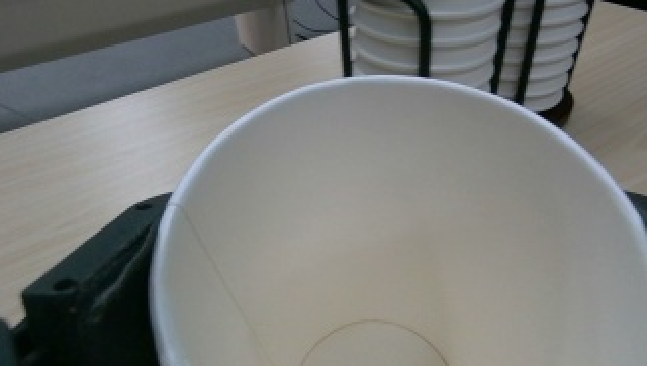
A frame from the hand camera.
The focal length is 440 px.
| distance from camera to the spot at (599, 96) | 0.365 metres |
| cup pixel | (417, 259) |
| the spot at (381, 69) z distance from camera | 0.245 metres |
